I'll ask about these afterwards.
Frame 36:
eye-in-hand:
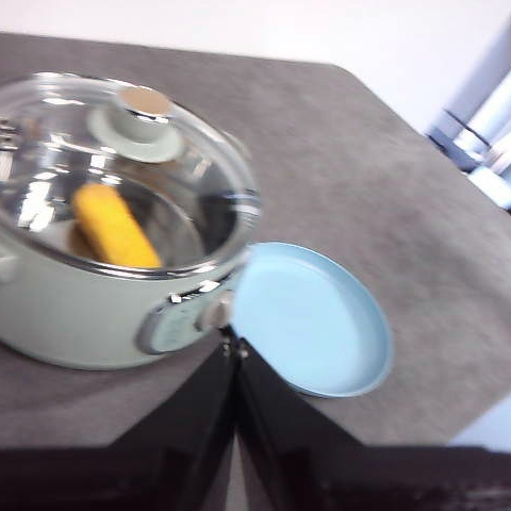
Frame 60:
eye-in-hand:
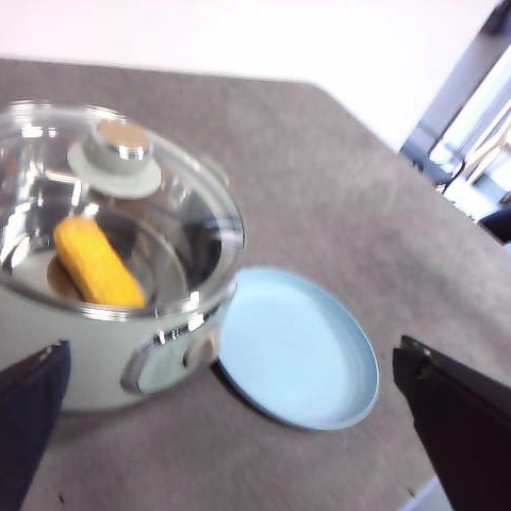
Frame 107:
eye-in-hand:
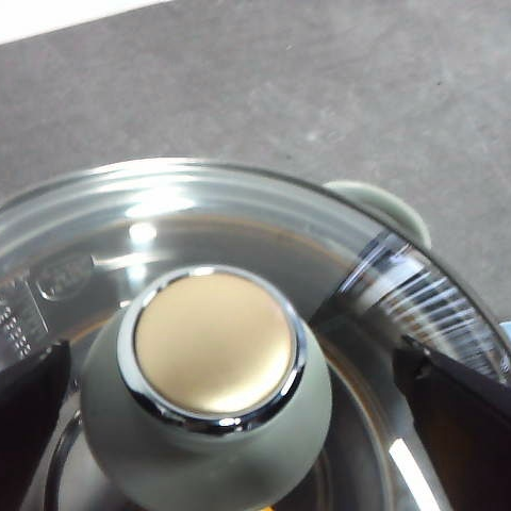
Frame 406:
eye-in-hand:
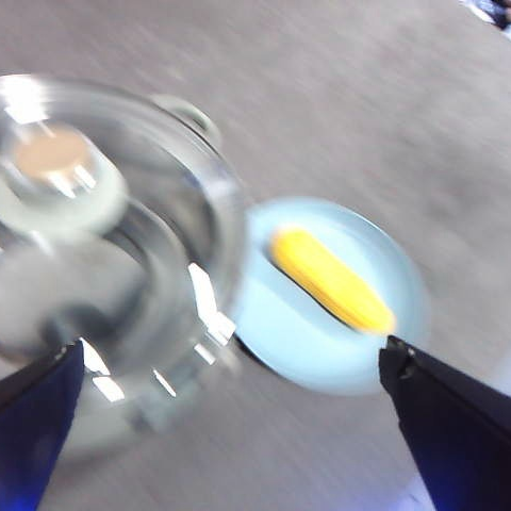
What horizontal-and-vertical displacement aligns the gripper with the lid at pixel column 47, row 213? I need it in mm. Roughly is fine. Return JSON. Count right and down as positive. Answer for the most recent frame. {"right_mm": -103, "down_mm": 0}
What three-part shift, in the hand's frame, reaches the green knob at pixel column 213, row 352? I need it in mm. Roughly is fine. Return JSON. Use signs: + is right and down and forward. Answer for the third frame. {"right_mm": -5, "down_mm": -7, "forward_mm": -10}
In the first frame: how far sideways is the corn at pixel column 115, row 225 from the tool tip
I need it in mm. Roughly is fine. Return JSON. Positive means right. {"right_mm": -102}
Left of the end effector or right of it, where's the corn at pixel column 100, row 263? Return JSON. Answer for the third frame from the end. {"result": "left"}
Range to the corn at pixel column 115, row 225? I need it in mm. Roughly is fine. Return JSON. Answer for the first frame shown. {"result_mm": 416}
